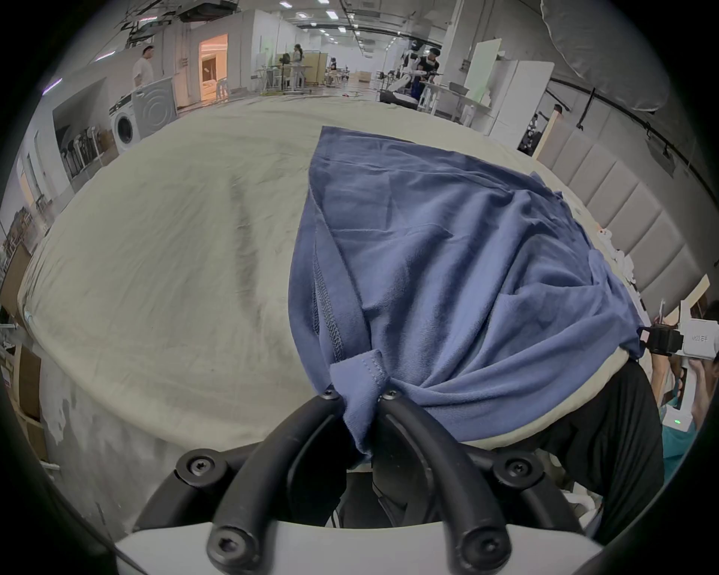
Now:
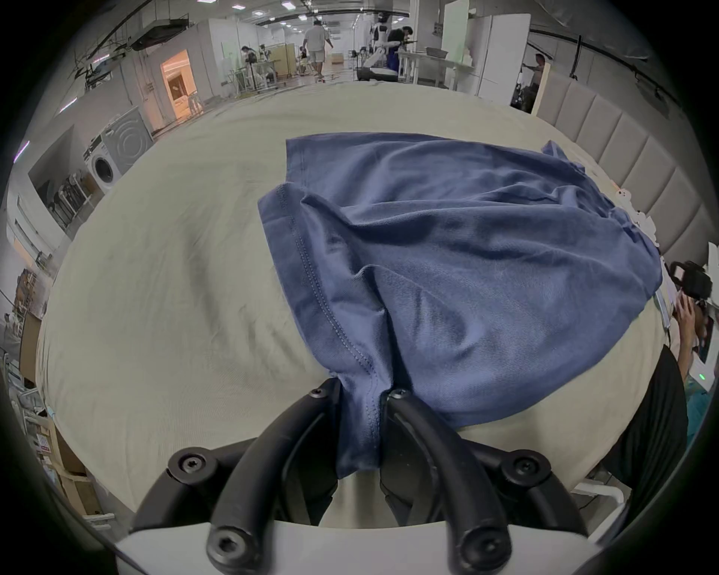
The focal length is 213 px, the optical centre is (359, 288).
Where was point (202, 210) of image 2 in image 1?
[240, 167]
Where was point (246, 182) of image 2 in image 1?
[279, 157]
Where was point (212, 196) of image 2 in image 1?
[249, 160]
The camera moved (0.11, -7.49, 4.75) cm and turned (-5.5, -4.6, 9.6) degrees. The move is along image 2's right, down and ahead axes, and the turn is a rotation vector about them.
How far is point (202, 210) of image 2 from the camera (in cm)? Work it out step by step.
Match in image 1: (240, 167)
Lens distortion: too large to triangulate
Estimated depth: about 18.6 cm
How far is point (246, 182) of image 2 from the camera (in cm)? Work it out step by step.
Match in image 1: (279, 157)
Lens distortion: too large to triangulate
Estimated depth: about 20.7 cm
